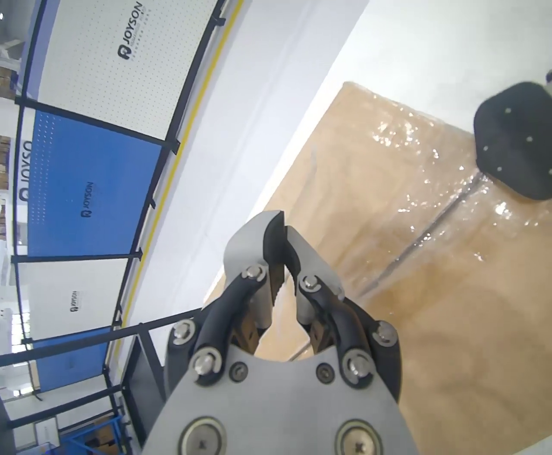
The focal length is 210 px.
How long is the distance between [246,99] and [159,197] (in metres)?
1.543

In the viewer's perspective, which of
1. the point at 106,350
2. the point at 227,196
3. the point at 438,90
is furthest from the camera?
the point at 106,350

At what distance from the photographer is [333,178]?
0.163 meters

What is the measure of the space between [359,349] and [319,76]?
1.367 meters

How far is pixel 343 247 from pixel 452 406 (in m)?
0.111

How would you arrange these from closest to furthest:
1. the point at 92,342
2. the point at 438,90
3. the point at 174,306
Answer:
1. the point at 438,90
2. the point at 92,342
3. the point at 174,306

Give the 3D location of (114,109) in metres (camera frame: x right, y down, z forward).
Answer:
(-1.403, -0.991, 1.632)

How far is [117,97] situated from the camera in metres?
1.600

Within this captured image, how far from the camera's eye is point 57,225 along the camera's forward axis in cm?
177.8

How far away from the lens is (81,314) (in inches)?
94.74

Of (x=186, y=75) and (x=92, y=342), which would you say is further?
(x=186, y=75)

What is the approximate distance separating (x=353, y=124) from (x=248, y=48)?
1891 mm

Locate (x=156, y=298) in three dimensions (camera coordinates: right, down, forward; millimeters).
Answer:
(-1381, 788, 2213)

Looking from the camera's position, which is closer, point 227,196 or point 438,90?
point 438,90

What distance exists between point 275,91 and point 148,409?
5.214 feet

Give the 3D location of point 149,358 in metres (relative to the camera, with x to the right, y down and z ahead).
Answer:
(-0.343, 0.340, 0.512)

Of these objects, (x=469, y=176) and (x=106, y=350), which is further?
(x=106, y=350)

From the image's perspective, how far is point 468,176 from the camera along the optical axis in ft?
0.354

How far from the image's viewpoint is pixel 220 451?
4.2 cm

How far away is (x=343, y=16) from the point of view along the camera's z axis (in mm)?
1024

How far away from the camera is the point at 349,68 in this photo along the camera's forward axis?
32.1 cm

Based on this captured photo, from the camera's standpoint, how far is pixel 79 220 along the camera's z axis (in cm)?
191.5

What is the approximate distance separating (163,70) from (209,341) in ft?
7.784
